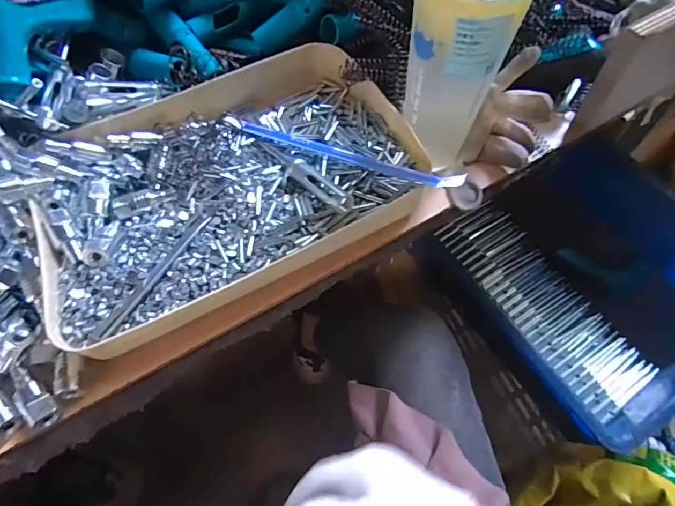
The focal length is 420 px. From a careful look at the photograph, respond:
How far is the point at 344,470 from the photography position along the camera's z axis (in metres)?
0.31

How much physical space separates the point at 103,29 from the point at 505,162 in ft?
1.43

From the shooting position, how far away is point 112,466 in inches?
30.77

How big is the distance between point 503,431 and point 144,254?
55.5cm

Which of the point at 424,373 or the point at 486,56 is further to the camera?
the point at 424,373

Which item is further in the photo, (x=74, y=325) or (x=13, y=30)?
(x=13, y=30)

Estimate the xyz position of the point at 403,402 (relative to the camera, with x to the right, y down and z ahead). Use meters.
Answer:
(0.069, 0.155, 0.442)

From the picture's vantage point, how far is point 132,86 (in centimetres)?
41.0

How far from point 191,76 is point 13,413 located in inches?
12.75

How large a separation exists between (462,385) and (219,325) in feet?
0.90

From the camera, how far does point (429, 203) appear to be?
0.39m

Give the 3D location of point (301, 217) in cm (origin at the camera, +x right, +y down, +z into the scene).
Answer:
(-3.0, -2.9, 34.9)

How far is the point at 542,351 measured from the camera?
0.57 metres

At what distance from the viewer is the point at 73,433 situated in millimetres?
329

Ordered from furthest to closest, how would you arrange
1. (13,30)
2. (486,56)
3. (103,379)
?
(13,30)
(103,379)
(486,56)

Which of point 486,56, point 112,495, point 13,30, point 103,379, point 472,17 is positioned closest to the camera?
point 472,17

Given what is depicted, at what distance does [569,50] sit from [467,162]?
0.14m

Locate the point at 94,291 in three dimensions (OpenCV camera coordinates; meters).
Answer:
(-0.188, 0.030, 0.328)

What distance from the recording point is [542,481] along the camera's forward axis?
0.53 m

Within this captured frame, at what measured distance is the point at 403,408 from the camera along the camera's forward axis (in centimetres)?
43.9

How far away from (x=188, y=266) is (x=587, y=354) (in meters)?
0.52

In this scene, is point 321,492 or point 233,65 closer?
point 321,492

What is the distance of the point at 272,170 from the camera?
39.2cm
